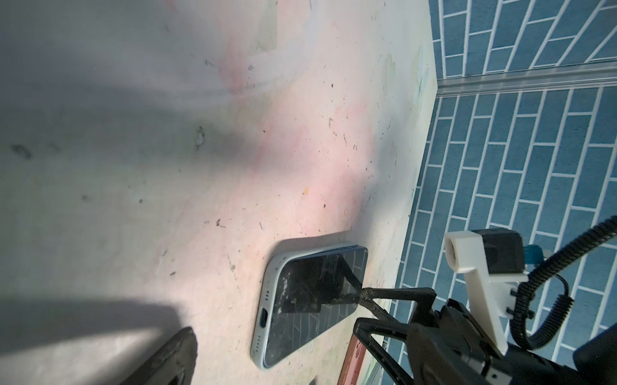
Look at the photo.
Check whether the phone located at 311,287 sits less than 13 cm away from the jaw tips. Write 1 for yes and 0 for no. 1
